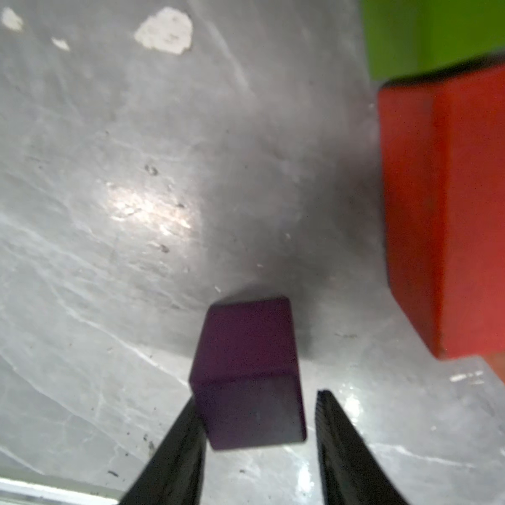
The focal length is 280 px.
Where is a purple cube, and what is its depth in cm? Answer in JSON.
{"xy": [245, 376], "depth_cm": 7.4}
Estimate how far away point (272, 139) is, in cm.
7.7
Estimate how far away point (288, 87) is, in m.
0.072
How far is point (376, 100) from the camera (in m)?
0.073
